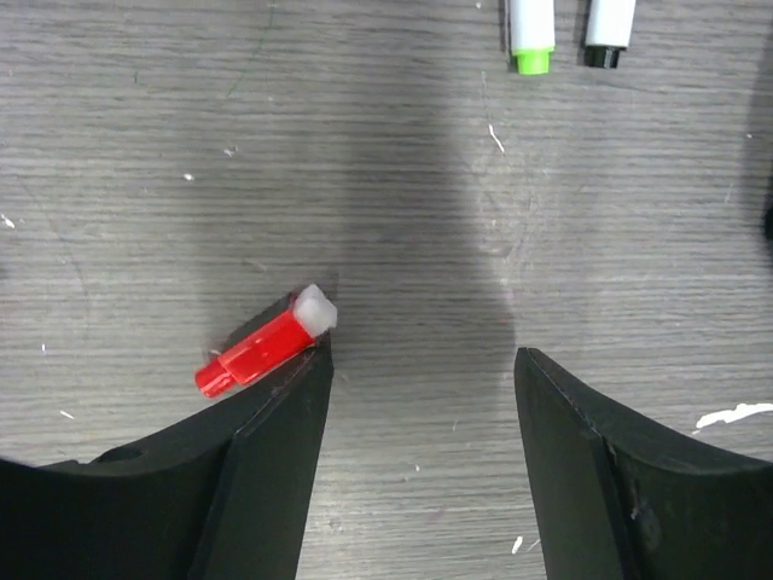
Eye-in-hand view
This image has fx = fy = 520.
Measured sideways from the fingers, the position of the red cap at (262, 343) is 4.1 centimeters left.
